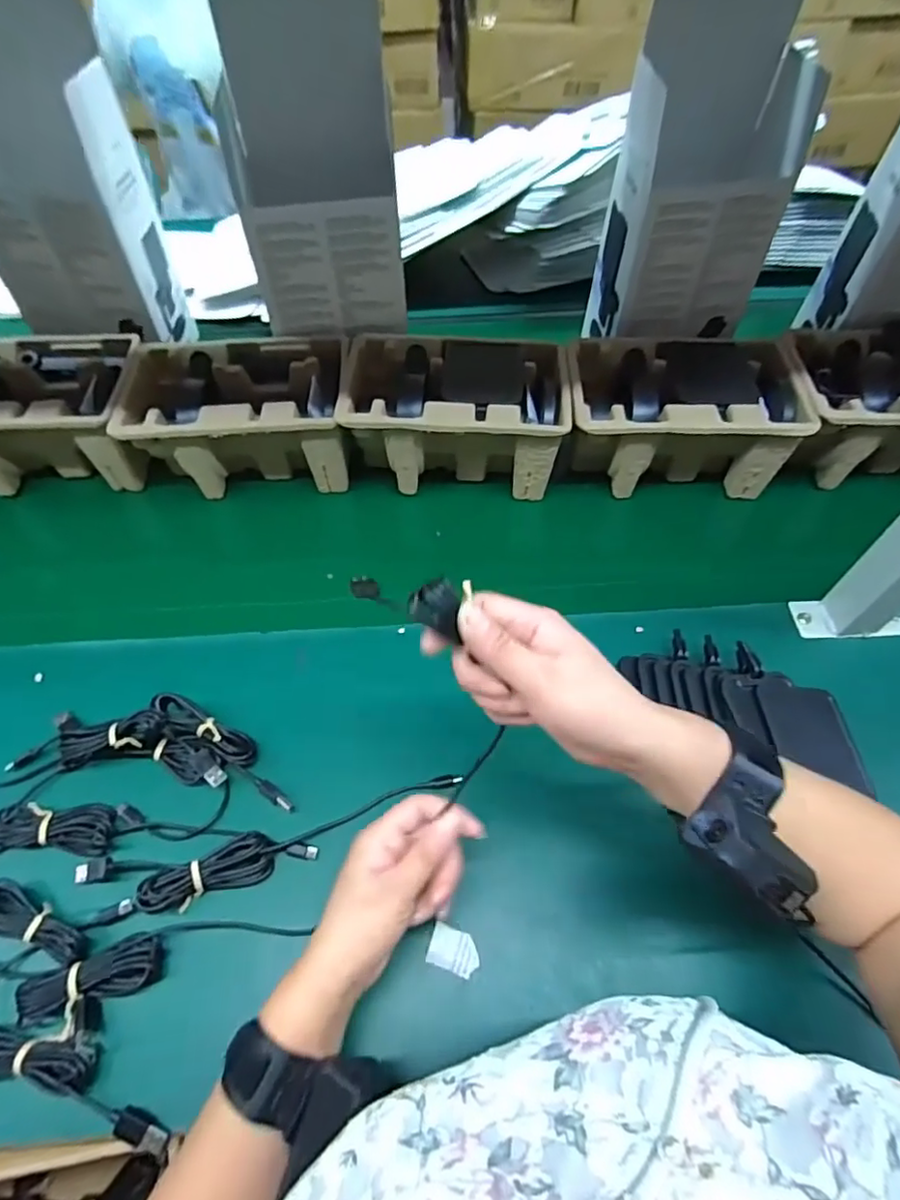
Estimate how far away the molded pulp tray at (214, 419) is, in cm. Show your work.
Edges: (108, 429), (338, 425)
Physical span ~ 24.9 cm
Span in the image = sqrt((338 - 108)**2 + (429 - 425)**2) = 230 px
Focal length ~ 590 px
Distance from the camera = focal length * physical span / span in the image = 590 * 24.9 / 230 = 63.9 cm
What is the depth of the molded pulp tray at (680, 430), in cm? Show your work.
Edges: (573, 419), (820, 420)
Physical span ~ 26.2 cm
Span in the image = sqrt((820 - 573)**2 + (420 - 419)**2) = 247 px
Distance from the camera = focal length * physical span / span in the image = 590 * 26.2 / 247 = 62.6 cm
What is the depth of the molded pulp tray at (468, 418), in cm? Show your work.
Edges: (335, 418), (571, 418)
Physical span ~ 25.3 cm
Span in the image = 571 - 335 = 236 px
Distance from the camera = focal length * physical span / span in the image = 590 * 25.3 / 236 = 63.2 cm
